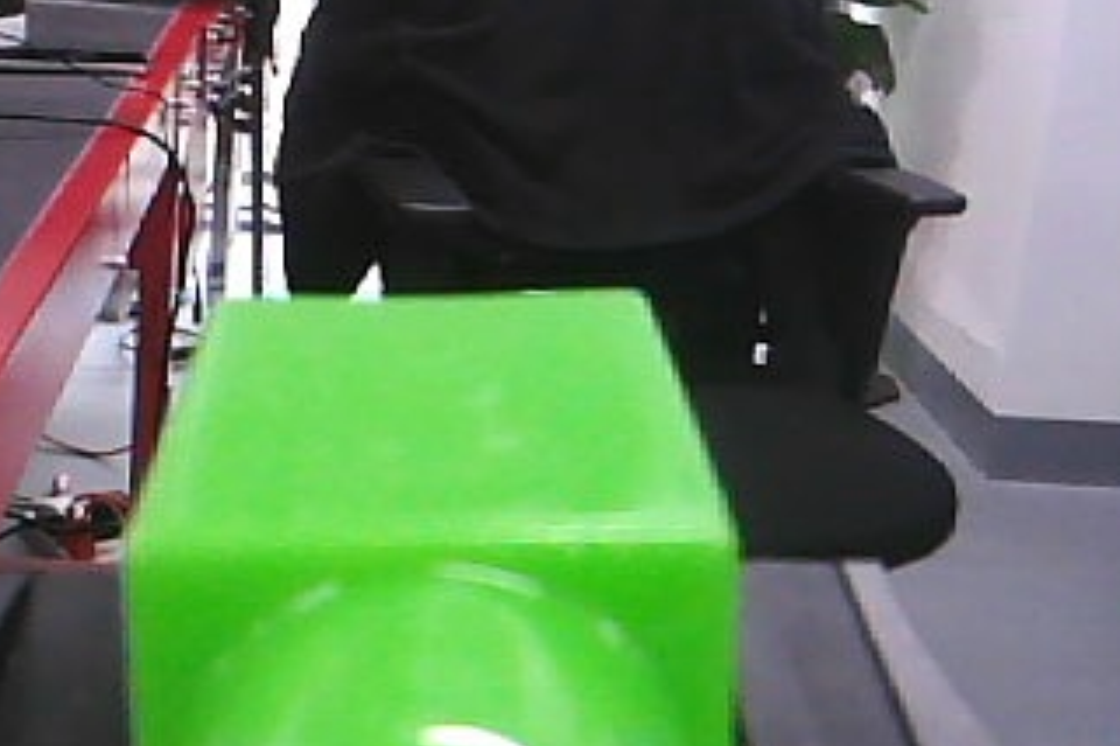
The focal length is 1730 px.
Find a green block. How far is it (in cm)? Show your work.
Pixel: (432, 478)
Edges: (131, 698), (740, 698)
Apparent size = 740 - 131 = 609 px
True size ~ 3.0 cm
Distance from the camera = focal length * true size / apparent size = 1730 * 3.0 / 609 = 8.5 cm
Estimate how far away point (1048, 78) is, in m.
2.892
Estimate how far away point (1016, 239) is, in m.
2.961
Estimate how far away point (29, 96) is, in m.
1.645
